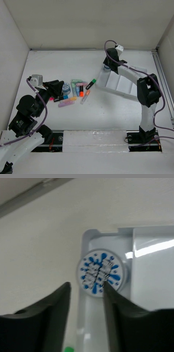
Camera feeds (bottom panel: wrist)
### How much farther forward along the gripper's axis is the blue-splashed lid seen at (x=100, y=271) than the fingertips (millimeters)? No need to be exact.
28 mm more.

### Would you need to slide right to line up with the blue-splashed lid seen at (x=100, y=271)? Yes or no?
Yes

